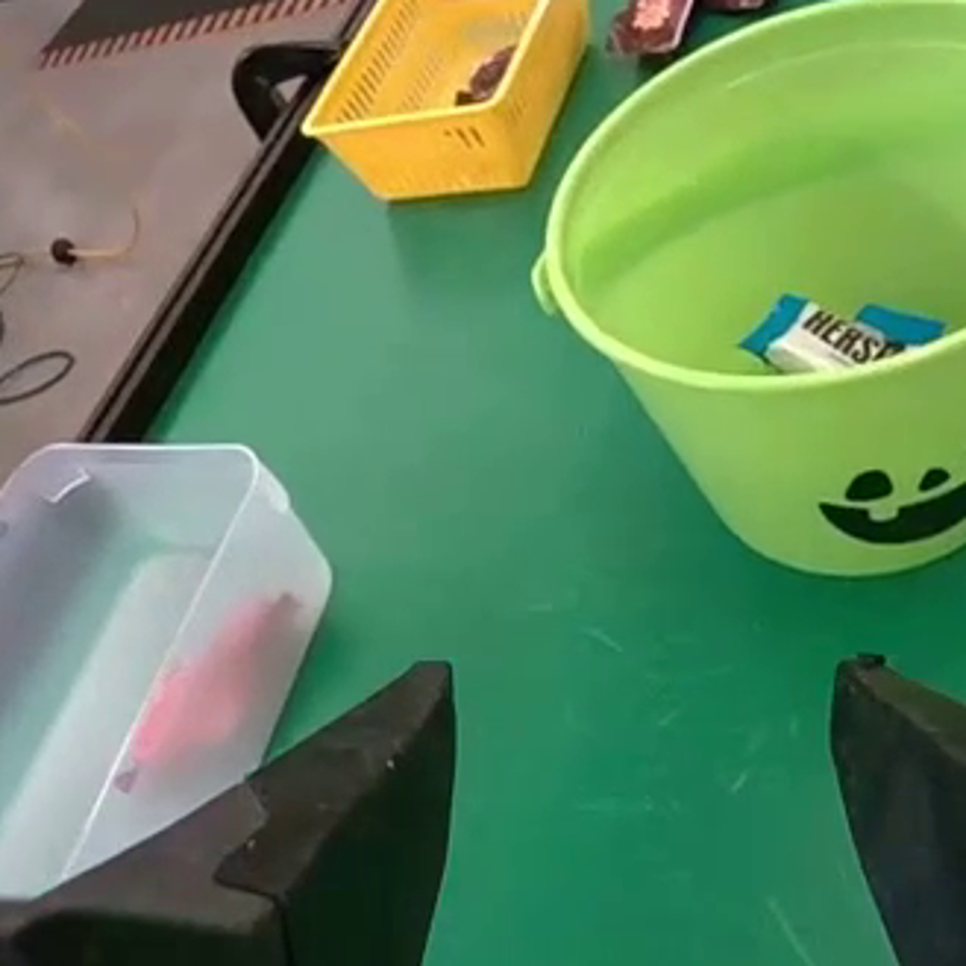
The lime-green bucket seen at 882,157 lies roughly 10.2 inches from the fingertips.
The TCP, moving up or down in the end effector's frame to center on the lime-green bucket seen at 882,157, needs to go 2.6 inches up.
